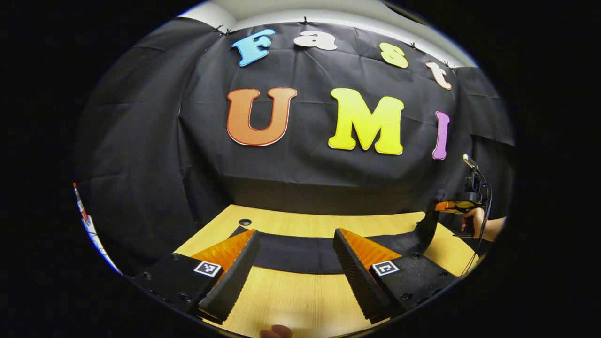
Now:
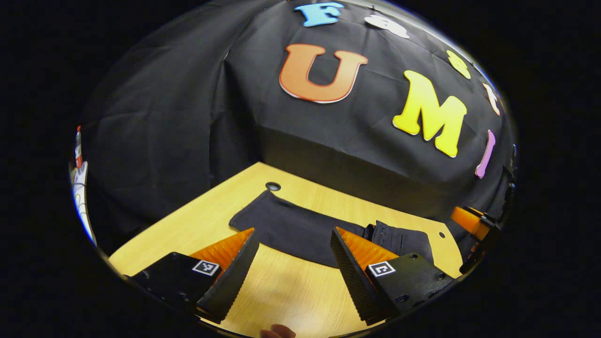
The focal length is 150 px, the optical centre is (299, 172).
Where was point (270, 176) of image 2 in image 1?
[241, 214]
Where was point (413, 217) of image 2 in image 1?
[382, 216]
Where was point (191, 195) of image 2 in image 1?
[184, 241]
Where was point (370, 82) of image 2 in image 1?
[302, 113]
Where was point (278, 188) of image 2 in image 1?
[249, 222]
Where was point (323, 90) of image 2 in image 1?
[264, 133]
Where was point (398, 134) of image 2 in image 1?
[337, 153]
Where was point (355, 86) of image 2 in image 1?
[290, 121]
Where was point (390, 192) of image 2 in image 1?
[349, 203]
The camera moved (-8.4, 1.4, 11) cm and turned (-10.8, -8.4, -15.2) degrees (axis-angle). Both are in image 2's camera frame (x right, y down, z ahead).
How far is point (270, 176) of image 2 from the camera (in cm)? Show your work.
Same point in image 1: (241, 214)
Lens distortion: too large to triangulate
Depth: about 56.4 cm
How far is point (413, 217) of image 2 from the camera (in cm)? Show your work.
Same point in image 1: (382, 216)
Lens distortion: too large to triangulate
Depth: about 53.8 cm
